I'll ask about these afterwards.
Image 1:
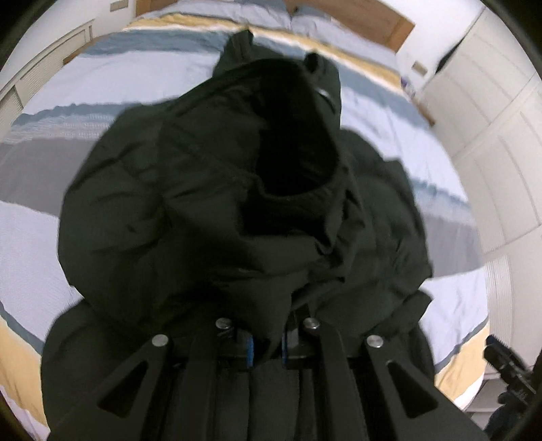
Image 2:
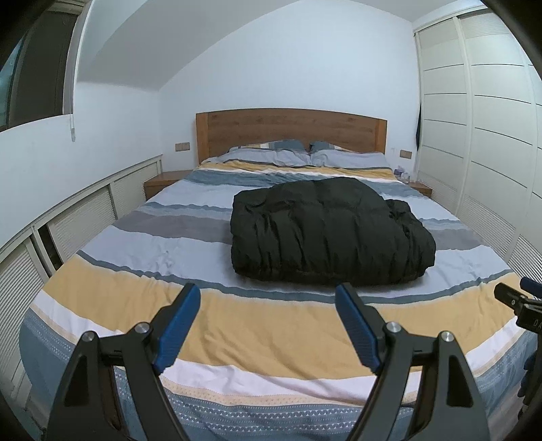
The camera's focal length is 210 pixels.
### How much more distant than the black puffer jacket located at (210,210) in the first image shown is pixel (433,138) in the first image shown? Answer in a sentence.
The depth of pixel (433,138) in the first image shown exceeds that of the black puffer jacket located at (210,210) in the first image shown by 56.1 cm.

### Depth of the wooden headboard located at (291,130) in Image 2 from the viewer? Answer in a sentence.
From where the picture was taken, the wooden headboard located at (291,130) in Image 2 is about 176.9 cm away.

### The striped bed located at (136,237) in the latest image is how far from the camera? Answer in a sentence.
The distance between the lens and the striped bed located at (136,237) in the latest image is 62.7 cm.

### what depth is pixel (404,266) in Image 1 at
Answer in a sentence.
The estimated depth of pixel (404,266) in Image 1 from the camera is 21.5 cm.

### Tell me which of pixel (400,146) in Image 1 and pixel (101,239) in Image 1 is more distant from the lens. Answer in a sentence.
When pixel (400,146) in Image 1 and pixel (101,239) in Image 1 are compared by camera distance, the farther is pixel (400,146) in Image 1.

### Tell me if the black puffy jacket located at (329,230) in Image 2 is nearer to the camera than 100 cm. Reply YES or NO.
YES.

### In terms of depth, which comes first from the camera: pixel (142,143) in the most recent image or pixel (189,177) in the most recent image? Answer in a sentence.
From the camera's viewpoint, the closer of pixel (142,143) in the most recent image and pixel (189,177) in the most recent image is pixel (189,177) in the most recent image.

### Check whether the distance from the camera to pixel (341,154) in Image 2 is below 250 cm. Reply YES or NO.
YES.

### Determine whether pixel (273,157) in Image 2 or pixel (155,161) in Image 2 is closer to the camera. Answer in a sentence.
Checking pixel (273,157) in Image 2 against pixel (155,161) in Image 2, the one with less depth is pixel (273,157) in Image 2.

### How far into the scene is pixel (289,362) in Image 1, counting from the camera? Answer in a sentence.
The depth of pixel (289,362) in Image 1 is 6.4 cm.

